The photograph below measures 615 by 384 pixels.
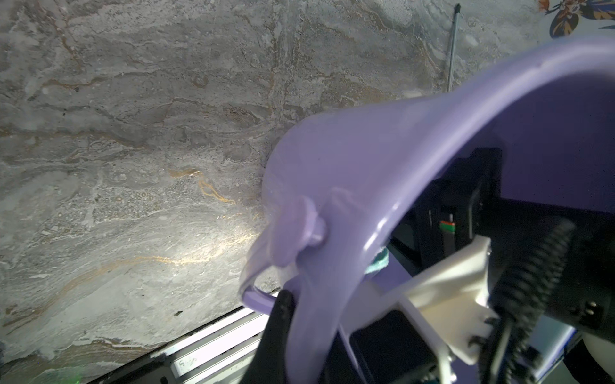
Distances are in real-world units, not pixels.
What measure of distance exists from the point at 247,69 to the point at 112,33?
112mm

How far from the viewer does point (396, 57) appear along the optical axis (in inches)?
11.51

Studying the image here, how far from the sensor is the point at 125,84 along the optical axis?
0.619ft

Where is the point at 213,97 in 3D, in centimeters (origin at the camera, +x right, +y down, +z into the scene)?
(-9.0, -8.0, 21.5)

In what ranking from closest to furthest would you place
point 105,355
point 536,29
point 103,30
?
point 103,30, point 105,355, point 536,29

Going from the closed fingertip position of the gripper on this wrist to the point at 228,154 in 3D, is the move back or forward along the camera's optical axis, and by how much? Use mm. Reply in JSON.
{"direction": "forward", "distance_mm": 132}

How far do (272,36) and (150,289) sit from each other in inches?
10.82

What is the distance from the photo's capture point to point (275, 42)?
231mm

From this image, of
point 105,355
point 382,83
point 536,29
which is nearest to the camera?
point 105,355

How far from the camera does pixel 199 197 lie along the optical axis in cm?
22.2

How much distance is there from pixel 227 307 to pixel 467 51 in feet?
1.58

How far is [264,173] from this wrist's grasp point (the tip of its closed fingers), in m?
0.16

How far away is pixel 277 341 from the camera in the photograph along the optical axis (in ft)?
0.20

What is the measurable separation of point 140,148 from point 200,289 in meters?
0.15

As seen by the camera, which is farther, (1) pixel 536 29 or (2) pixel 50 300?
(1) pixel 536 29

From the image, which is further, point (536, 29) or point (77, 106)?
point (536, 29)

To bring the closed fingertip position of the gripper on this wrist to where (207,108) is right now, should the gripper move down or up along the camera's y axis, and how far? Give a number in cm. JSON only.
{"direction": "up", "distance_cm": 12.0}

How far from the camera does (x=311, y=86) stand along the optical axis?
0.828 ft

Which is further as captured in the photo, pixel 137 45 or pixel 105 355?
pixel 105 355

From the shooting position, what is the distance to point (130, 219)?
0.20 metres

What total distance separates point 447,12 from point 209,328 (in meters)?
0.50

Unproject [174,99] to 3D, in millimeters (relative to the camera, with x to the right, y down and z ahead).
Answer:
(-122, -74, 203)

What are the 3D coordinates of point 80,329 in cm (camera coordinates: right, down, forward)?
(-20.9, 12.9, 20.1)

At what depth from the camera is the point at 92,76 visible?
180 millimetres

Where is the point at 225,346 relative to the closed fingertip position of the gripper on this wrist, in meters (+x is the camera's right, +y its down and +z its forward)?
(-0.090, 0.125, 0.151)

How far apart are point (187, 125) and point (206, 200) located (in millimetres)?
72

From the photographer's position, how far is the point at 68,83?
0.575 ft
